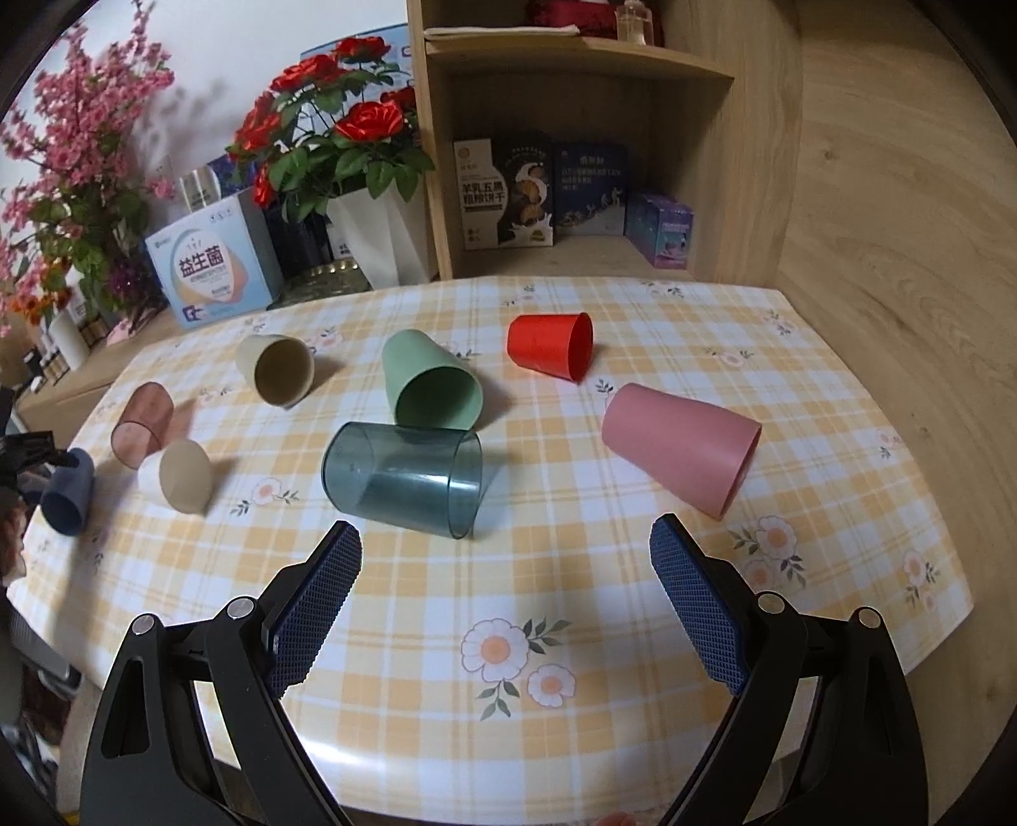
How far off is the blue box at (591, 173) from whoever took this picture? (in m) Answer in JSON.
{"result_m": 0.655}
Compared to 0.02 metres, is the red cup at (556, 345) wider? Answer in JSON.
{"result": true}
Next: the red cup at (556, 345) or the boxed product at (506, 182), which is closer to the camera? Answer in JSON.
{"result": "red cup"}
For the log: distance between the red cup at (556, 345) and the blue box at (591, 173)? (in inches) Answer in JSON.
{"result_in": 21.8}
